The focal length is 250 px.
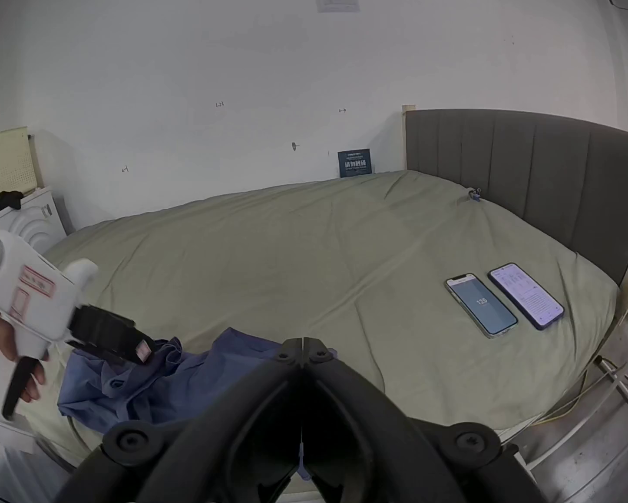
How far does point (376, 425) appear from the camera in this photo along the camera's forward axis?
55mm

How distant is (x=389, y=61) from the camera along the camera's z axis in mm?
1010

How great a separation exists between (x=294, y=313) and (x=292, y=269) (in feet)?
0.42

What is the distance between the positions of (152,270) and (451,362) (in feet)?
2.21

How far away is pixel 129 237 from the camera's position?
2.623ft

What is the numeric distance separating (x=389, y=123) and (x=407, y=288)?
1092mm

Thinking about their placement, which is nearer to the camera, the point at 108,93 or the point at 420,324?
the point at 420,324

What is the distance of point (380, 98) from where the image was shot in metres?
1.10

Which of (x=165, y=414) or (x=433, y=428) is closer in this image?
(x=433, y=428)

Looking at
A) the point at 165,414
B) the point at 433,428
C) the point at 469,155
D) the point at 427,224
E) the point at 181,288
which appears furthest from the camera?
the point at 469,155

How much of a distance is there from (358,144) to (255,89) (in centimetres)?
60.9

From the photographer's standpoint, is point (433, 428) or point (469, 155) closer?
point (433, 428)

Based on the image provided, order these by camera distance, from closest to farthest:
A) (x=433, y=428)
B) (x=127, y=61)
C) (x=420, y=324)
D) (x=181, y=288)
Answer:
1. (x=433, y=428)
2. (x=420, y=324)
3. (x=181, y=288)
4. (x=127, y=61)

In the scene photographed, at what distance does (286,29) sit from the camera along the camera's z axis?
0.88m

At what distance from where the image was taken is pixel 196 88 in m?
0.96

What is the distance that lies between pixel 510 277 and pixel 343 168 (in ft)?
3.41

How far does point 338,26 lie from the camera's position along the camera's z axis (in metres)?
0.90

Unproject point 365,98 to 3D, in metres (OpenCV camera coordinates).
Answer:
(0.276, -0.785, 1.101)

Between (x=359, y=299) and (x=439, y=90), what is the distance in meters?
1.37

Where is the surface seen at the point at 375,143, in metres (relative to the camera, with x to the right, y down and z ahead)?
(0.339, -0.577, 1.222)

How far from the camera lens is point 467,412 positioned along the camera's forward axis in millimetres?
212

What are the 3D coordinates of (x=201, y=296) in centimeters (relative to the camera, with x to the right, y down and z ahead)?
(-22.2, 9.2, 45.3)

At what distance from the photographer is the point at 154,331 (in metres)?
0.37
